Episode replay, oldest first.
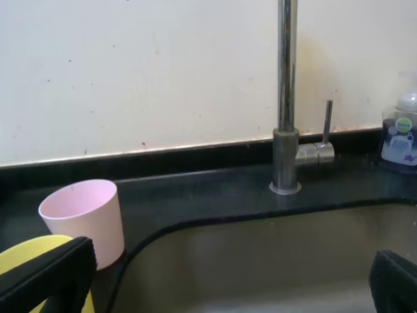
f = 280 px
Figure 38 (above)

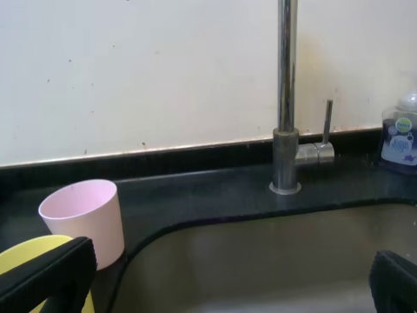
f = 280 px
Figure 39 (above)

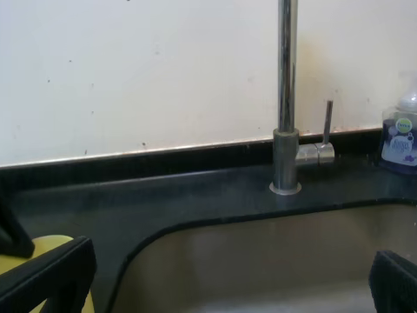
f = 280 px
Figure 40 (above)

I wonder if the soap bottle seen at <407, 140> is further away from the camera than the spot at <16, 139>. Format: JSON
{"estimate": false}

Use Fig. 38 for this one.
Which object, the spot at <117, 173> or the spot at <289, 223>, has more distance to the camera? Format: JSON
{"estimate": "spot at <117, 173>"}

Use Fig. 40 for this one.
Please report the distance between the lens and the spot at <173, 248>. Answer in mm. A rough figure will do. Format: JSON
{"estimate_mm": 422}

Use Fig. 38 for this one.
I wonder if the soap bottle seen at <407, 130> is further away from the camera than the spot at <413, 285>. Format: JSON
{"estimate": true}

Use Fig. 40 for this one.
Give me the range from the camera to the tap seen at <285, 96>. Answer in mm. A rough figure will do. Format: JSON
{"estimate_mm": 441}

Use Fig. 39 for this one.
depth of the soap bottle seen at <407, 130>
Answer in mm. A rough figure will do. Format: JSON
{"estimate_mm": 491}

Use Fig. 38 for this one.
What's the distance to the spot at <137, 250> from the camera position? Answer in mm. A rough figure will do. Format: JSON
{"estimate_mm": 392}

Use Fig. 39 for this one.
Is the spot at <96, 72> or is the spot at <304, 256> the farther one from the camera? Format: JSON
{"estimate": "spot at <96, 72>"}

